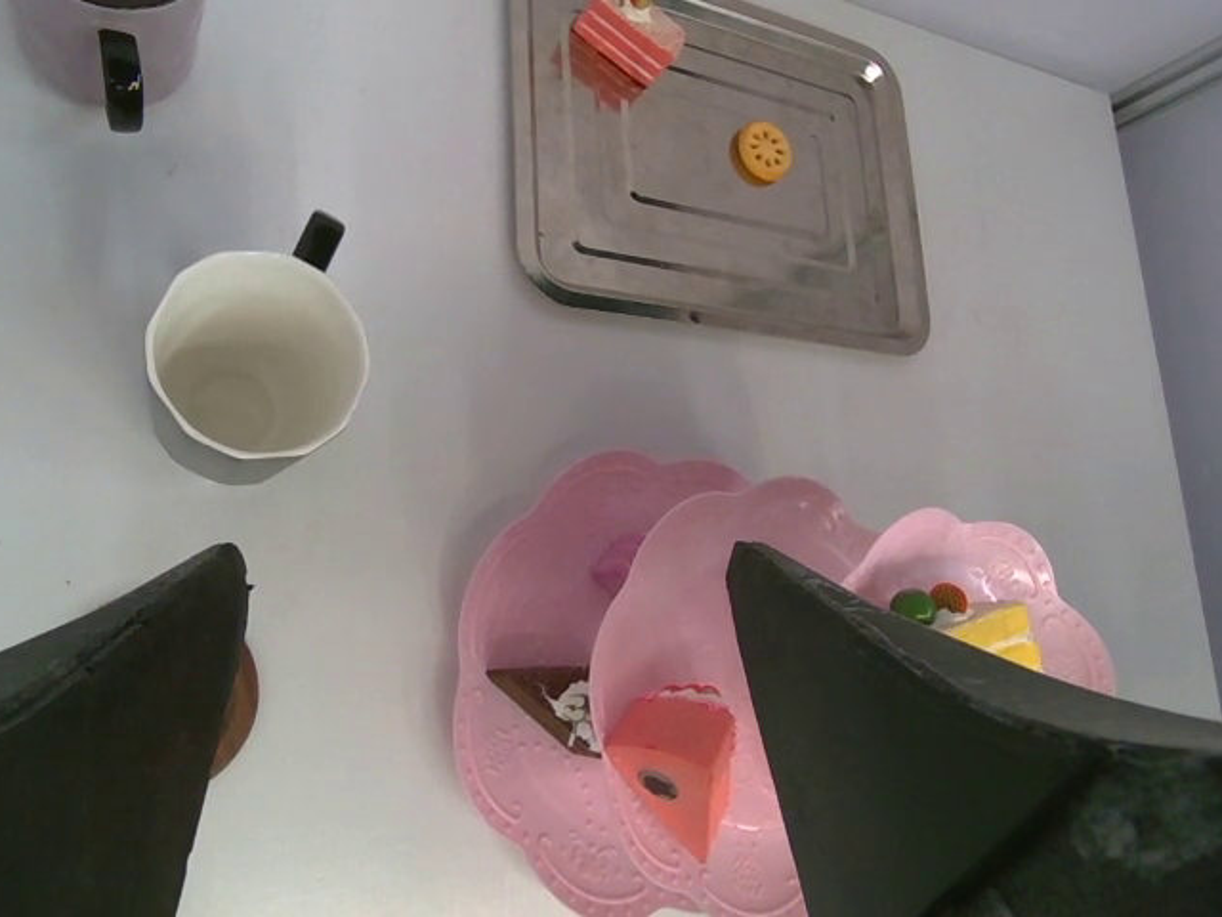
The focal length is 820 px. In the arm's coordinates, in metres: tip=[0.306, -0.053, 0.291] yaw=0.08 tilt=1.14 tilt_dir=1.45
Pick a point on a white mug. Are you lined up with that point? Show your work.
White mug: at (254, 362)
Going straight down, the gripper lands at: (266, 613)
Gap right in the picture ≈ -0.015 m
Gap up in the picture ≈ 0.120 m
Picture right, in the arm's axes = (cos(yaw), sin(yaw)) = (cos(0.08), sin(0.08)) = (0.997, 0.080)
Picture up, in the arm's axes = (-sin(yaw), cos(yaw)) = (-0.080, 0.997)
Move = gap right * picture right + gap up * picture up = -0.015 * (0.997, 0.080) + 0.120 * (-0.080, 0.997) = (-0.025, 0.118) m
Goal = tip + move = (0.306, -0.053) + (-0.025, 0.118) = (0.281, 0.065) m
Length of the move = sqrt((-0.025)^2 + 0.118^2) = 0.121 m
Lined up (within 0.02 m)? 0.121 >= 0.02, so no
